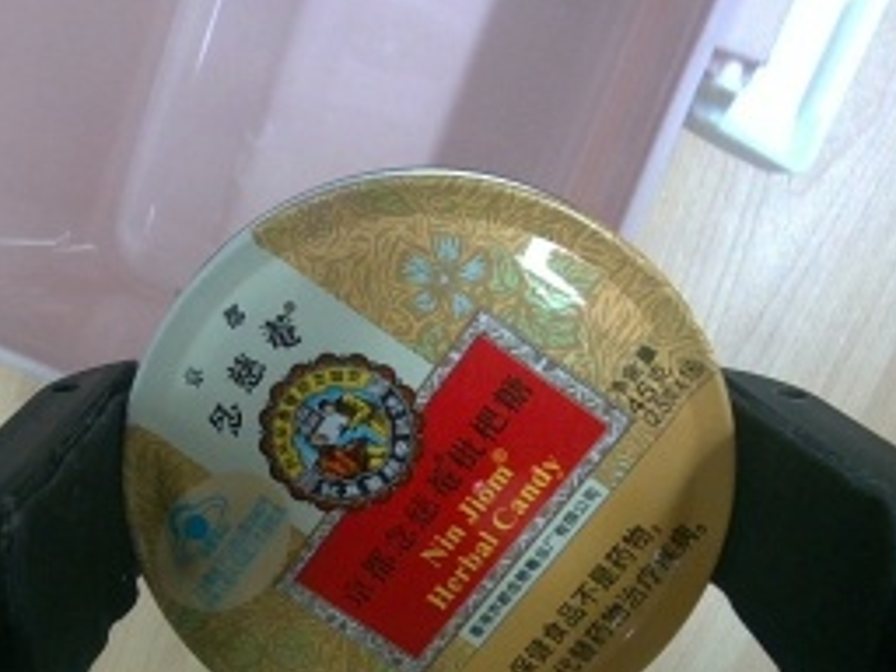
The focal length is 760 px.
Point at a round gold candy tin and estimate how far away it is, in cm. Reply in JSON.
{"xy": [432, 435], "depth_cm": 8.3}
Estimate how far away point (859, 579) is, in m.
0.07
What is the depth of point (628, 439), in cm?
8.3
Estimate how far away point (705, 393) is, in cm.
8.2
